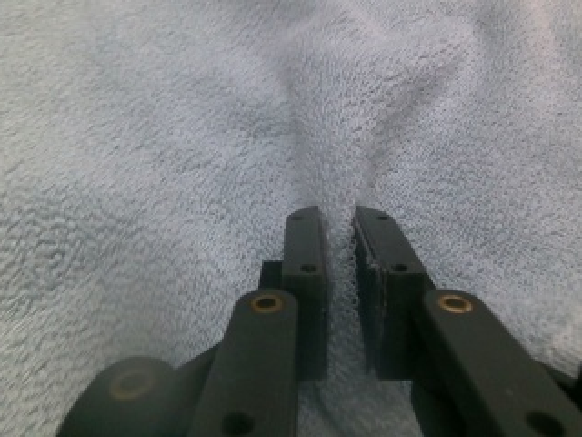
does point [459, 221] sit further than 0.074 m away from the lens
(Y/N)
Y
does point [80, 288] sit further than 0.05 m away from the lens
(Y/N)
Y
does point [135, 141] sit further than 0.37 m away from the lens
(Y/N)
N
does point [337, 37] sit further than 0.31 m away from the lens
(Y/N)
N
